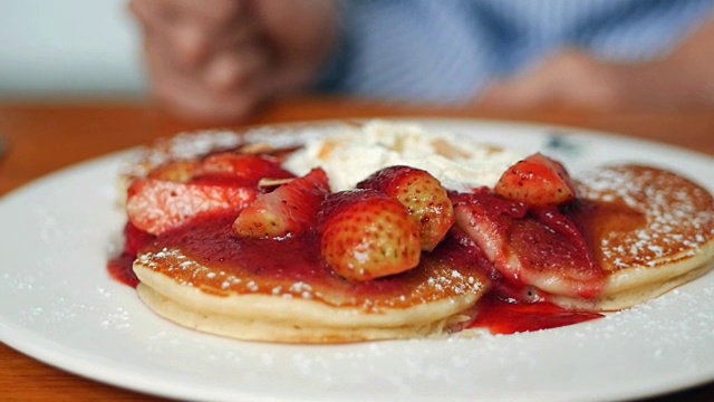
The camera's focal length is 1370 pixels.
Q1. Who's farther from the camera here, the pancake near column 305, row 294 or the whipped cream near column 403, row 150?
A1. The farther one is the whipped cream.

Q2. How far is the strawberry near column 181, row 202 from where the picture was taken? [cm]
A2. 44 cm from the camera.

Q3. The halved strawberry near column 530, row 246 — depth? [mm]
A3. The halved strawberry near column 530, row 246 sits about 415 mm away.

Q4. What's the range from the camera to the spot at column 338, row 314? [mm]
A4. Approximately 383 mm.

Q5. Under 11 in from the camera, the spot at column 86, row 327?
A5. No

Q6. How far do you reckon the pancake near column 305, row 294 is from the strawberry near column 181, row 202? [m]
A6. Roughly 0.08 m.

